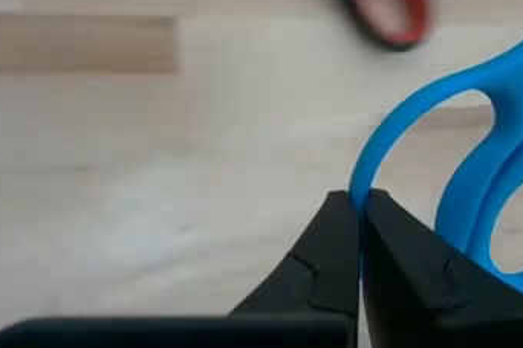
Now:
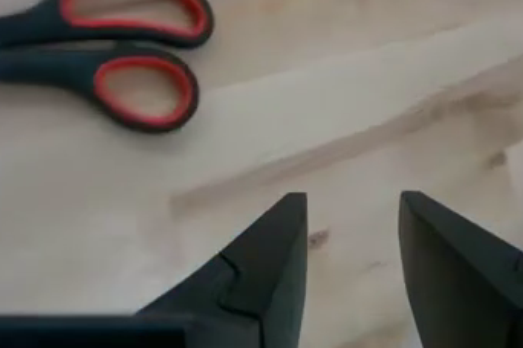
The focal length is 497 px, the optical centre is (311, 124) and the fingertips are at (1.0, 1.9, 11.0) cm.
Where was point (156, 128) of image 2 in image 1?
[390, 46]
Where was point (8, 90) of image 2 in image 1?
out of view
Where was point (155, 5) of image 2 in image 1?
out of view
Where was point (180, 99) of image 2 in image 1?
[412, 25]
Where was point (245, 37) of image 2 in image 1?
out of view
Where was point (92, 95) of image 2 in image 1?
out of view
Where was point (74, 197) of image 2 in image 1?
[309, 87]
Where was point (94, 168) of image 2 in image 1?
[330, 66]
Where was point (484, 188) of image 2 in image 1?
out of view
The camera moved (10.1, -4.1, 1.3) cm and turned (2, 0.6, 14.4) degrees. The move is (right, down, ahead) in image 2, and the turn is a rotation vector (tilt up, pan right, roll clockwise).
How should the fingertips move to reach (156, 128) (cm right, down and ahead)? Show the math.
Match in image 1: (390, 46)
Lens distortion: small
With the camera's turn undone = (390, 46) rotated by (-2, -0.6, -14.4) degrees = (365, 47)
Disparity in x = 365 − 156 = 209 px
Pixels from centre = 365 − 311 = 54 px
Depth = (focal length × move right − pixels from centre × move ahead) ÷ disparity = (497 × 10.1 − 54 × 1.3) ÷ 209 = (5019.7 − 70.2) ÷ 209 = 4949.5 ÷ 209 = 23.7 cm
Right of the camera = (x − centre x) × depth ÷ focal length = (156 − 311) × 23.7 ÷ 497 = -7.4 cm
Down from the camera = (y − centre y) × depth ÷ focal length = (128 − 124) × 23.7 ÷ 497 = 0.2 cm
Offset = (right, down, depth) − fingertips = (-7.4, 0.2, 23.7) − (1.0, 1.9, 11.0) = (-8.4, -1.7, 12.7) cm
Between the fingers? no
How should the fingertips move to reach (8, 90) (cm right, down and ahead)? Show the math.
Match in image 1: out of view, so can't triangulate
Depth ≈ 21.3 cm
Right of the camera ≈ -13.2 cm
Down from the camera ≈ -1.4 cm
Offset = (right, down, depth) − fingertips = (-13.2, -1.4, 21.3) − (1.0, 1.9, 11.0) = (-14.2, -3.3, 10.3) cm
Between the fingers? no
